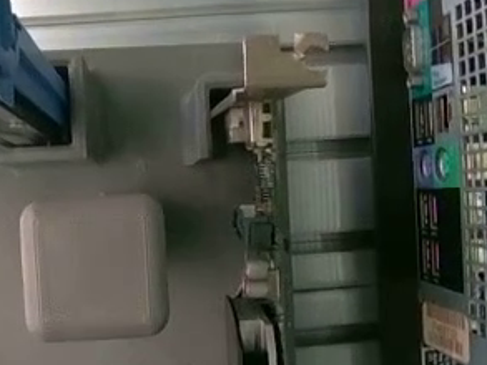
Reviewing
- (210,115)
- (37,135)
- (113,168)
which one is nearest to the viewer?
(37,135)

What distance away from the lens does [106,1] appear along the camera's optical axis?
273 millimetres

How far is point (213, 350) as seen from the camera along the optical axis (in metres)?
0.270

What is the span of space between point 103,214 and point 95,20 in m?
0.166

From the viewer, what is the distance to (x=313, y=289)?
0.925ft

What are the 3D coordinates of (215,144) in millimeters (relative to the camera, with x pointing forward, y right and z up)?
(255, -11, 14)

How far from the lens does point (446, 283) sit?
0.245m

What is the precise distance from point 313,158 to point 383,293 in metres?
0.063

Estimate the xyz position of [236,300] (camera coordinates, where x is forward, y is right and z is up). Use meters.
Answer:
(0.212, -0.002, -0.039)

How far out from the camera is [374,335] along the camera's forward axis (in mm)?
283

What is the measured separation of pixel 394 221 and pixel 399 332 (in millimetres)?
45

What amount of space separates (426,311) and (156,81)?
5.54 inches

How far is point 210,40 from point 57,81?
84 mm

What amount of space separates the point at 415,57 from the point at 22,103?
0.497ft

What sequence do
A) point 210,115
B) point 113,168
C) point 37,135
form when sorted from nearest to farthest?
point 37,135
point 210,115
point 113,168

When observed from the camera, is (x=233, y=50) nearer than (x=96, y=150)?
No

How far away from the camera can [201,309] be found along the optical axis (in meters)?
0.270

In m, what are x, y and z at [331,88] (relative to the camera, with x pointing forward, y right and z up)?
(0.284, 0.036, 0.039)

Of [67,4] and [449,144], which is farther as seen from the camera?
[67,4]

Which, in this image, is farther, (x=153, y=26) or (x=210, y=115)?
(x=153, y=26)

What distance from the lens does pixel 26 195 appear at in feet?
0.847

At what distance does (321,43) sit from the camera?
15.2cm

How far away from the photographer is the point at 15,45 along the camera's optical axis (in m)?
0.145
